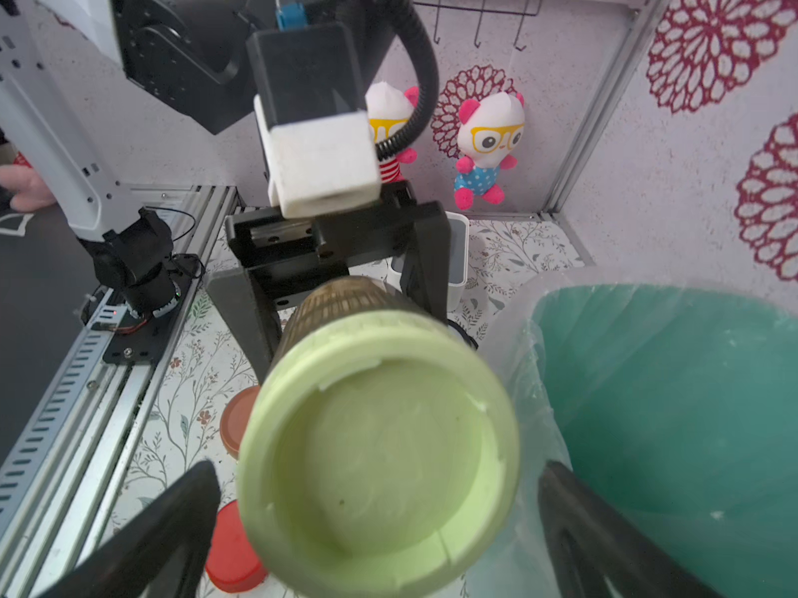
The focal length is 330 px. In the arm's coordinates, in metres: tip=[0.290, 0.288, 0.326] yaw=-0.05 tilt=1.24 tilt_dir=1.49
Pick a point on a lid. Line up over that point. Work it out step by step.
Lid: at (382, 466)
Spot straight below the gripper: (382, 483)
Error right in the picture ≈ -0.001 m
Error up in the picture ≈ -0.001 m
Picture right, in the arm's axes = (cos(yaw), sin(yaw)) = (cos(-0.05), sin(-0.05)) = (0.999, -0.050)
Picture up, in the arm's axes = (-sin(yaw), cos(yaw)) = (0.050, 0.999)
Move = error right × picture right + error up × picture up = -0.001 × (0.999, -0.050) + (-0.001) × (0.050, 0.999) = (-0.001, -0.001) m
New position = tip + move = (0.290, 0.288) + (-0.001, -0.001) = (0.289, 0.287) m
Distance to move = √((-0.001)² + (-0.001)²) = 0.001 m
Already lined up (within 0.02 m)? 0.001 < 0.02, so yes
